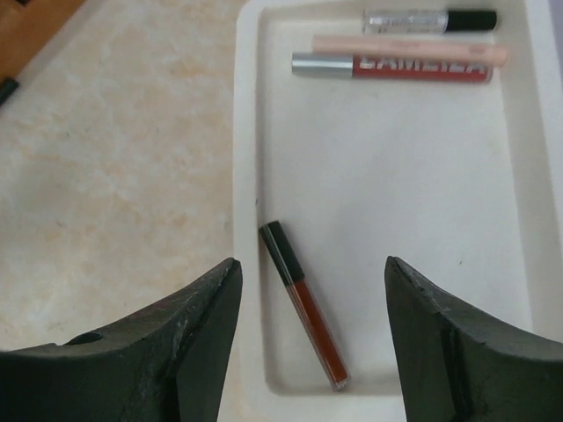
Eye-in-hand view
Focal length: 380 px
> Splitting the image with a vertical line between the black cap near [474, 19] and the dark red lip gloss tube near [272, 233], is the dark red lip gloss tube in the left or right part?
left
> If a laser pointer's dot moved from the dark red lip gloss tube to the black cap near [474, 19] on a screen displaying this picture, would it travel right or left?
right
